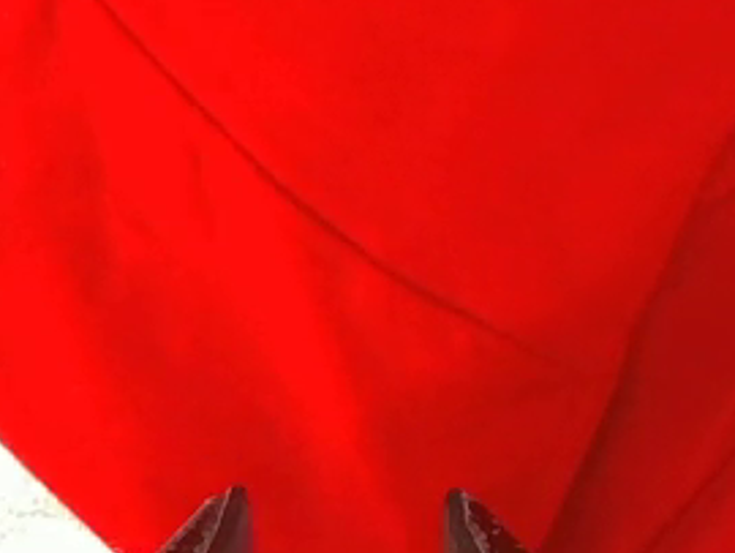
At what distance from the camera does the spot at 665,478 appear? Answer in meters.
0.183 m or so.
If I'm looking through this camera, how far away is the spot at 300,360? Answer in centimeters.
Approximately 17.7 cm.
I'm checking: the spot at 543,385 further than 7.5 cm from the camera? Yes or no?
Yes.
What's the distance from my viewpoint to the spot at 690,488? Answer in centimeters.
The spot at 690,488 sits about 18.4 cm away.
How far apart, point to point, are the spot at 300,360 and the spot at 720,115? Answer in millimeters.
Around 77 mm.
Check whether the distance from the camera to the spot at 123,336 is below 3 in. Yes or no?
No.
